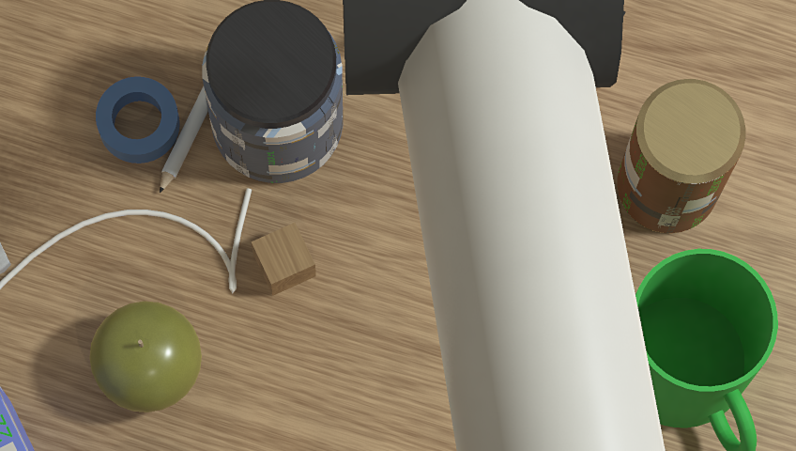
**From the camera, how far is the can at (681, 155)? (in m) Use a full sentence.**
The image puts the can at (681, 155) at a depth of 1.47 meters.

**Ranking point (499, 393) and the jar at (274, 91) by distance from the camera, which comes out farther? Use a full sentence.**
Looking at point (499, 393) and the jar at (274, 91), the one further back is the jar at (274, 91).

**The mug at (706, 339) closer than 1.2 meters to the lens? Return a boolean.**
false

